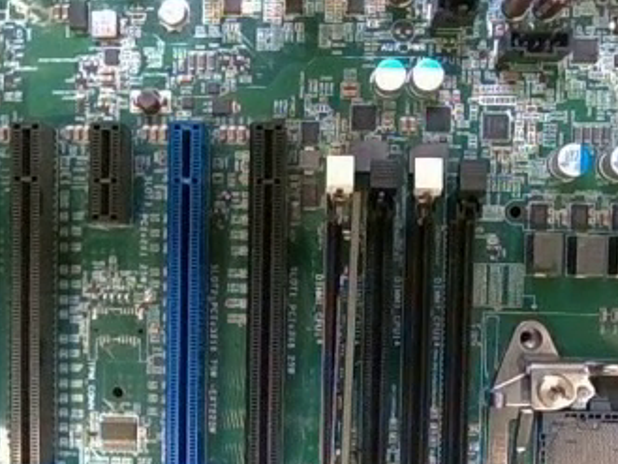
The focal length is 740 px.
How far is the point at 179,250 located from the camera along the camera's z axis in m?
0.184

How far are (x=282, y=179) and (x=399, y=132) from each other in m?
0.033

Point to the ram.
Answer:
(352,331)

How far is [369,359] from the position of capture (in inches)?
7.40

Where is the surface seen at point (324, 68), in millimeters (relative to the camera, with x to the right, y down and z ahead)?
(4, -42, 195)

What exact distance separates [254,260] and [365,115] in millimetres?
47

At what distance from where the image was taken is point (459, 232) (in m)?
0.189

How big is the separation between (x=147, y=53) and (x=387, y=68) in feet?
0.205

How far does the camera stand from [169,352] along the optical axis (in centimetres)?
18.3

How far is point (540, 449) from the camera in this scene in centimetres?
18.7

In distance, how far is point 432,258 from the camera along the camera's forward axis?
0.620 feet

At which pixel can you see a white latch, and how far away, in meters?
(340, 177), 0.175 meters

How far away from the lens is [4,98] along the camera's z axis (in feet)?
0.645

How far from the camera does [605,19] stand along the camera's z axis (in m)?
0.194

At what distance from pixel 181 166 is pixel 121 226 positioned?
25 mm

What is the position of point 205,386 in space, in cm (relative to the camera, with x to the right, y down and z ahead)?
(-2.7, 4.1, 19.1)
